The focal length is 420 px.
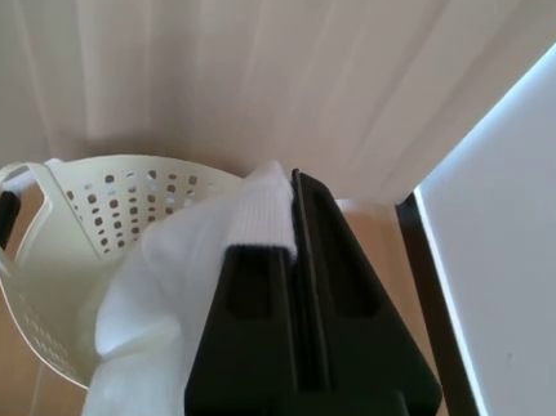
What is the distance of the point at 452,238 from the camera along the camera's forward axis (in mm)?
981

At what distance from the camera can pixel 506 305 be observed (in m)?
0.816

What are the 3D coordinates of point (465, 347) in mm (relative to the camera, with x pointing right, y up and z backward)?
(396, -296, -907)

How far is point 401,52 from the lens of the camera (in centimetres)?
70.3

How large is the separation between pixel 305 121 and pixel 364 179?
25.2 cm

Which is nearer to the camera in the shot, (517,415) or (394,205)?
(517,415)

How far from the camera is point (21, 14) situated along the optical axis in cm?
64.0

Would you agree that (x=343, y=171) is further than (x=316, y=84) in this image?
Yes

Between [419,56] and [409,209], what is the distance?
19.14 inches

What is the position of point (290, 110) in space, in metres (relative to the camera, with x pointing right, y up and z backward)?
(0.024, 0.189, -0.806)

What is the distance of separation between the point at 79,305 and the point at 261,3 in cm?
59.6

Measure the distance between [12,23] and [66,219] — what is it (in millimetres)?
334

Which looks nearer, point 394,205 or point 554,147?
point 554,147

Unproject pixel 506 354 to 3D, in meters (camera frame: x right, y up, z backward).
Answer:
(0.427, -0.276, -0.805)

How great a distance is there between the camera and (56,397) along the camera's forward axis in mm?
696

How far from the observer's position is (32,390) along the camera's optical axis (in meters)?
0.691

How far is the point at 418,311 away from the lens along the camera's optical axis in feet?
3.246

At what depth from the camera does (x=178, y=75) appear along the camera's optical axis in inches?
28.34

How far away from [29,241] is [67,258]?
4.77 inches

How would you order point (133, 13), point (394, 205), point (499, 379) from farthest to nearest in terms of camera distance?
point (394, 205) → point (499, 379) → point (133, 13)

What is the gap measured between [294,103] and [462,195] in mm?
451

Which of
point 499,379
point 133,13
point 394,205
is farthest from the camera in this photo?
point 394,205

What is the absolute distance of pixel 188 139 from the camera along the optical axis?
85.5 centimetres
